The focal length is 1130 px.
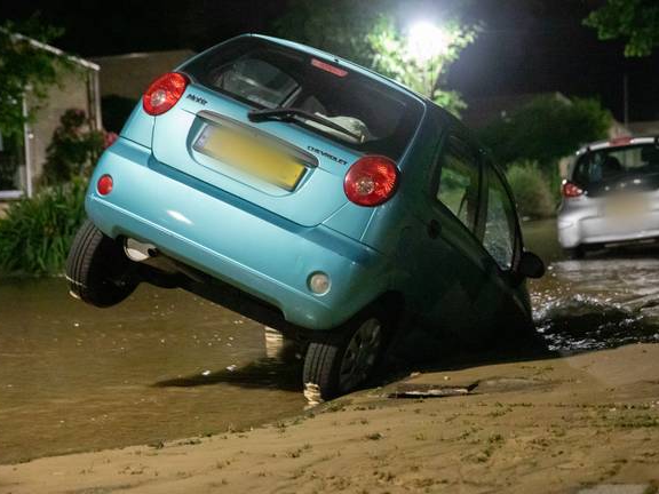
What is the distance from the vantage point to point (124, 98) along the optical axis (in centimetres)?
3335

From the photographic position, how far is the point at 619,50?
187 ft

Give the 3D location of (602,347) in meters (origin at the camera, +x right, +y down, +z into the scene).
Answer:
(1.94, 0.71, 8.02)

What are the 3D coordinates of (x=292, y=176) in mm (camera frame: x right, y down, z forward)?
(-198, -376, 6077)

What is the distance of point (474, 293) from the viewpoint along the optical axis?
7.34 meters

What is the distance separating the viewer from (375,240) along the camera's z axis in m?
6.07

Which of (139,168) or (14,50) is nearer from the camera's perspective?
(139,168)

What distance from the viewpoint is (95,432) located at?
6.05 m

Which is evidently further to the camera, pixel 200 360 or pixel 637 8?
pixel 637 8

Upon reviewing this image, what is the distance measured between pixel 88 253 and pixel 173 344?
2.19 metres

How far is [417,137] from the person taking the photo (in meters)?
6.39

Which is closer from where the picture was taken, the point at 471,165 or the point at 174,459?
the point at 174,459

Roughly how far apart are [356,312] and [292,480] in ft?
6.45

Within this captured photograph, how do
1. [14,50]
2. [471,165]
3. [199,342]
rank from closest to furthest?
[471,165] → [199,342] → [14,50]

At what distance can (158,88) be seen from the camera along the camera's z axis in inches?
252

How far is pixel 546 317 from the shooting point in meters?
9.92

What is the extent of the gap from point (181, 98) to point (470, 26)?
21.9 metres

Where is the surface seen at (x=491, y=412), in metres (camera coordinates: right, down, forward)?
(0.78, 0.80, 5.45)

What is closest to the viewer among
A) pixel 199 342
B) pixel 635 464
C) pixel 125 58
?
pixel 635 464

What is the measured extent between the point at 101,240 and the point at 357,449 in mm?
2781

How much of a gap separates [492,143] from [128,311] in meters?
26.9

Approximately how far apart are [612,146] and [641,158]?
718 mm

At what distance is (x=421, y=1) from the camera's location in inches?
1001
